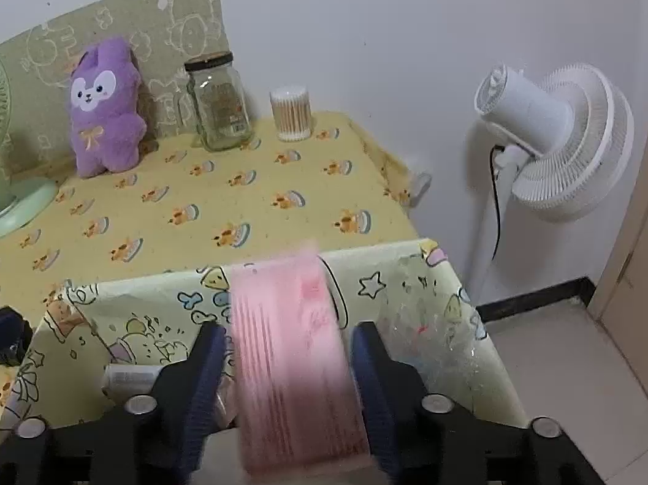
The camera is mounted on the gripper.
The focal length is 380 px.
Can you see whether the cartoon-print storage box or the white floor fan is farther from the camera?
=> the white floor fan
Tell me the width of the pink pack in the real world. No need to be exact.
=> about 4 cm
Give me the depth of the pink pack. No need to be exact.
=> about 11 cm
